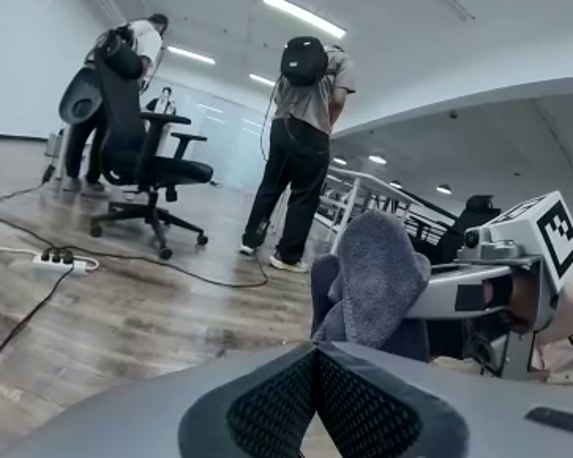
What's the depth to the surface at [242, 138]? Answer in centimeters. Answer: About 466.4 centimeters.
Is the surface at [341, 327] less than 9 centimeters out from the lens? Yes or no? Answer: No.
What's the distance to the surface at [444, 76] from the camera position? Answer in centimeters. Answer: About 220.5 centimeters.
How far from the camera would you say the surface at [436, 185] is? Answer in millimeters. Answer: About 4005 millimeters.
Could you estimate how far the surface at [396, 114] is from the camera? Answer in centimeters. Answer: About 292.7 centimeters.
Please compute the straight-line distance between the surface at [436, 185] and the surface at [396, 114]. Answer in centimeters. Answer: About 189.0 centimeters.
